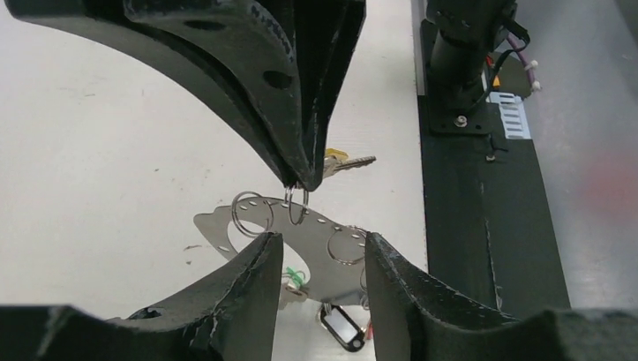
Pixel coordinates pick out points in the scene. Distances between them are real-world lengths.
Going straight from the point at (476, 0) to the point at (258, 77) covers 13 inches.
The 3D distance between the point at (491, 184) and the point at (290, 52) comes to 15 inches.
Looking at the point at (476, 0) and the point at (290, 52), the camera sits closer to the point at (290, 52).
In this image, the depth of the point at (34, 123) is roughly 18 inches.
Looking at the point at (258, 77) and the point at (491, 184), the one further back is the point at (491, 184).
As far as I can tell, the point at (255, 342) is 4 inches from the camera.
The scene depth at the point at (609, 158) is 17 inches.
